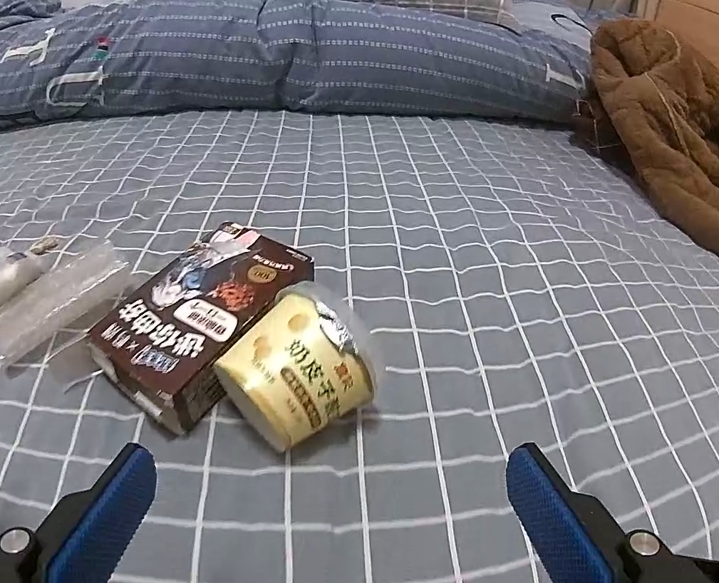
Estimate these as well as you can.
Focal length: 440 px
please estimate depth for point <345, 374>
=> 23.0 cm
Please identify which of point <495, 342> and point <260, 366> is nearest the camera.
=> Point <260, 366>
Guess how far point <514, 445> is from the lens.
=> 27.1 cm
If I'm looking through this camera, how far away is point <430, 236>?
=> 44.7 cm
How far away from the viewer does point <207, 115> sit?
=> 71.6 cm
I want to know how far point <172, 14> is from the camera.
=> 62.7 cm
